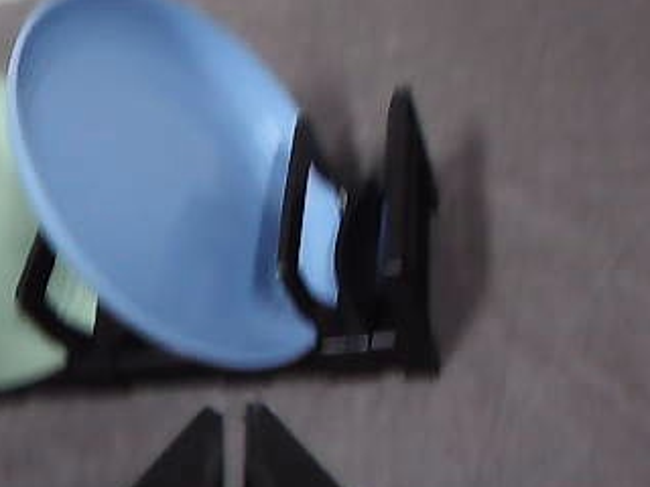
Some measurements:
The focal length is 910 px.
the spot at pixel [220, 49] observed depth:
18.3 inches.
the spot at pixel [443, 29] z distance from camera:
23.3 inches.
the spot at pixel [634, 376]/the spot at pixel [642, 132] closer to camera:
The spot at pixel [634, 376].
